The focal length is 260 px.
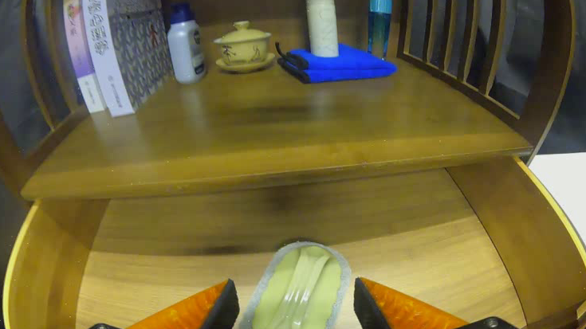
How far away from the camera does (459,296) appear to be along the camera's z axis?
0.627 ft

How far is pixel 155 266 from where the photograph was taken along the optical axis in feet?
0.756

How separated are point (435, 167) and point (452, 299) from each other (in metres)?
0.157

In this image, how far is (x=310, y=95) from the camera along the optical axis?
0.276 meters

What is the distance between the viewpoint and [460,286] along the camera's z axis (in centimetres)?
20.1

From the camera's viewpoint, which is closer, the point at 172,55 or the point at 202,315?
the point at 202,315

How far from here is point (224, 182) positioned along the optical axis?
171mm

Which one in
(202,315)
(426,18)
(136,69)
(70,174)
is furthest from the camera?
(426,18)

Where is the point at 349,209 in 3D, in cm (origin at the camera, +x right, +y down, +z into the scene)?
(6.6, 5.9, 29.3)

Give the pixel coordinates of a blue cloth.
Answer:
[345, 66]

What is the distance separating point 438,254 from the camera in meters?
0.236

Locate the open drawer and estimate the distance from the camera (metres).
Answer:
(497, 229), 0.231 metres

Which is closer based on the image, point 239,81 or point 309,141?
point 309,141

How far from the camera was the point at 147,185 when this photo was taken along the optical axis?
6.60 inches

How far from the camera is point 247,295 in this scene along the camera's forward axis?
0.688 ft

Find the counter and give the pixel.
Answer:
(269,134)

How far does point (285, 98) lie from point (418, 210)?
0.712 ft

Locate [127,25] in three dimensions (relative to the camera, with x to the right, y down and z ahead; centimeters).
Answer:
(-19.6, -19.5, 21.9)

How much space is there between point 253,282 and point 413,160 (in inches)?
7.35

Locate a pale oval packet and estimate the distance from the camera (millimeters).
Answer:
(295, 301), 178 millimeters
